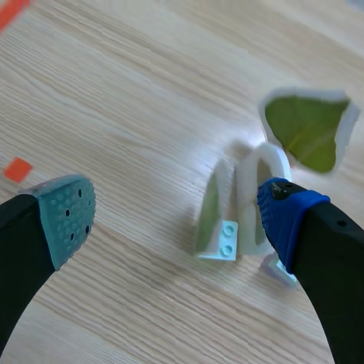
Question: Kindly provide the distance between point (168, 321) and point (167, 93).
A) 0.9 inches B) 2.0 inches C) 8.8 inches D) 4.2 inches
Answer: C

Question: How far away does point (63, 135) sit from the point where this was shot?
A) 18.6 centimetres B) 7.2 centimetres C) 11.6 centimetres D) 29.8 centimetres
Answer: D

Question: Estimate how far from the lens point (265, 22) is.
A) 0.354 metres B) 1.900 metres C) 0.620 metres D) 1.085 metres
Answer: A

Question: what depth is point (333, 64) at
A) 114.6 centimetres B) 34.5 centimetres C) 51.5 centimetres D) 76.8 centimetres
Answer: B

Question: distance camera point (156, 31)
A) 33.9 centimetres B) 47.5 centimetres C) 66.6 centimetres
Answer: A

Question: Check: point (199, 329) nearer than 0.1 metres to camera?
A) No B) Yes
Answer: A

